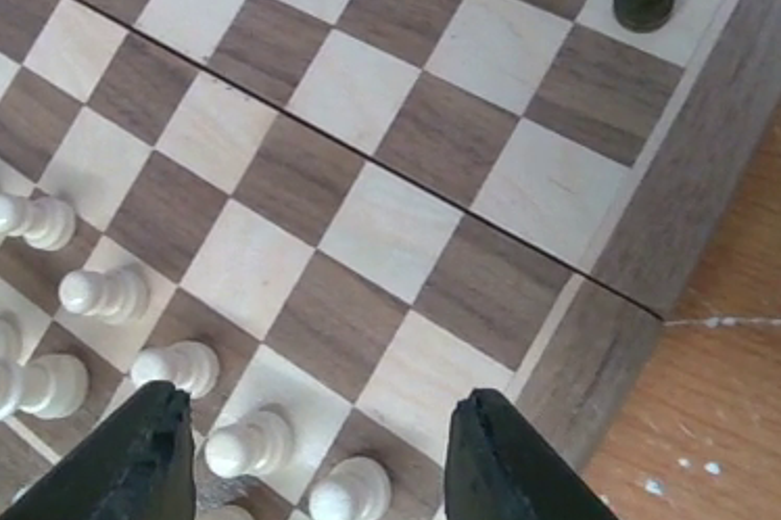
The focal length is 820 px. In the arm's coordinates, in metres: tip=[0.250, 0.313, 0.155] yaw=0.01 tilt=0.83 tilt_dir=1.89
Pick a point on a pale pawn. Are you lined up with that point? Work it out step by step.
Pale pawn: at (351, 495)
Spot straight below the gripper: (480, 405)
Gap right in the picture ≈ -0.026 m
Gap up in the picture ≈ -0.020 m
Picture right, in the arm's axes = (cos(yaw), sin(yaw)) = (cos(0.01), sin(0.01)) = (1.000, 0.010)
Picture up, in the arm's axes = (-sin(yaw), cos(yaw)) = (-0.010, 1.000)
Move = gap right × picture right + gap up × picture up = -0.026 × (1.000, 0.010) + (-0.020) × (-0.010, 1.000) = (-0.026, -0.020) m
New position = tip + move = (0.250, 0.313) + (-0.026, -0.020) = (0.224, 0.293) m
Length of the move = √((-0.026)² + (-0.020)²) = 0.033 m
Lined up (within 0.02 m)? 0.033 ≥ 0.02, so no
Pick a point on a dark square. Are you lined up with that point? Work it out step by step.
Dark square: at (491, 291)
Spot straight below the gripper: (480, 405)
Gap right in the picture ≈ 0.005 m
Gap up in the picture ≈ 0.028 m
Picture right, in the arm's axes = (cos(yaw), sin(yaw)) = (cos(0.01), sin(0.01)) = (1.000, 0.010)
Picture up, in the arm's axes = (-sin(yaw), cos(yaw)) = (-0.010, 1.000)
Move = gap right × picture right + gap up × picture up = 0.005 × (1.000, 0.010) + 0.028 × (-0.010, 1.000) = (0.005, 0.028) m
New position = tip + move = (0.250, 0.313) + (0.005, 0.028) = (0.255, 0.341) m
Length of the move = √(0.005² + 0.028²) = 0.028 m
Lined up (within 0.02 m)? 0.028 ≥ 0.02, so no
